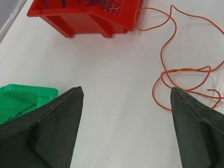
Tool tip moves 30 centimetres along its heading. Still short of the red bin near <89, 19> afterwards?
no
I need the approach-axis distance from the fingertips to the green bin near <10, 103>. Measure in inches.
3.7 inches
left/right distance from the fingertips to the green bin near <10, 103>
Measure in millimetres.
left 193 millimetres
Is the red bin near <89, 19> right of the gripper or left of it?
left
